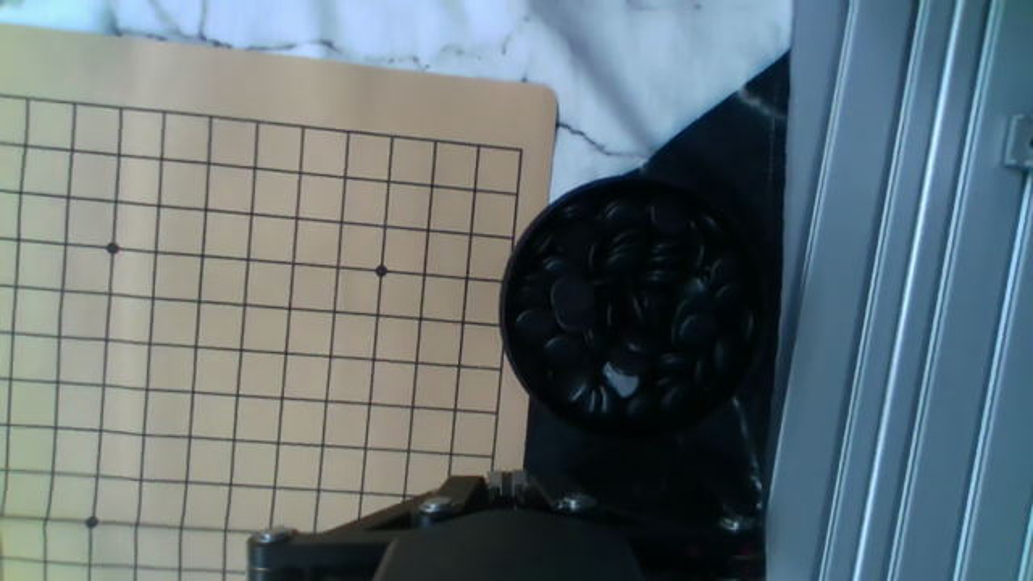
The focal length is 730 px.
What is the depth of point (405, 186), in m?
0.38
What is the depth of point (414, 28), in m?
0.38
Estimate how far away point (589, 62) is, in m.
0.38
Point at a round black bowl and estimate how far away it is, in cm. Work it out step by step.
Pixel: (633, 317)
Opposite edges: (509, 260), (756, 358)
Size in the image = sqrt((756 - 509)^2 + (358 - 260)^2) = 266 px
Actual size: about 13.0 cm
Distance = focal length * actual size / size in the image = 730 * 13.0 / 266 = 35.7 cm
